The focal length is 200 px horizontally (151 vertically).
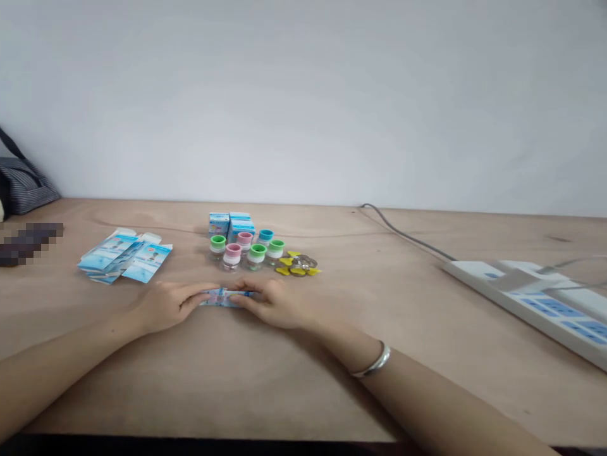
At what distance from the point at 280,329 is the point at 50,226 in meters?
0.527

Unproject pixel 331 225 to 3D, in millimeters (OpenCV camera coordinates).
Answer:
(67, -8, 658)

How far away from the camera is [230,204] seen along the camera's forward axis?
639mm

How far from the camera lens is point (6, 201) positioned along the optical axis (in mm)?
232

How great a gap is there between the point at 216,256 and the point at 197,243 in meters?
0.085

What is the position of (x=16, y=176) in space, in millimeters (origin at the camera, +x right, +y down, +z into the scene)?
(-636, -164, 237)

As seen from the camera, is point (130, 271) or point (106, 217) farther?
point (106, 217)

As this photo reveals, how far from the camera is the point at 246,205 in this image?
67.8 centimetres

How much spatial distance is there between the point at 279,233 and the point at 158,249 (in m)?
0.306

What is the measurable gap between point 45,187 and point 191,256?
506mm

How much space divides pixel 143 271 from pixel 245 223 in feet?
0.751

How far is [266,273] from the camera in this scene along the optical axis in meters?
0.382

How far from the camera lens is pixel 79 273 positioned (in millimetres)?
237

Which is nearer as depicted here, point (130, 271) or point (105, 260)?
point (105, 260)

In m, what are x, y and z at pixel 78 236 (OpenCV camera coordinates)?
(-0.499, 0.031, 0.311)

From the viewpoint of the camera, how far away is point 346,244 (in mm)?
581

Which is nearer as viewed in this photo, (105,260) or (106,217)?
(105,260)

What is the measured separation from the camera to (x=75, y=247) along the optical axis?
0.293 m

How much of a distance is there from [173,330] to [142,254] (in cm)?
17.1

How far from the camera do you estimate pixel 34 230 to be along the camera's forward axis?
23.5cm

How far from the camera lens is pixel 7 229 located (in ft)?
0.627
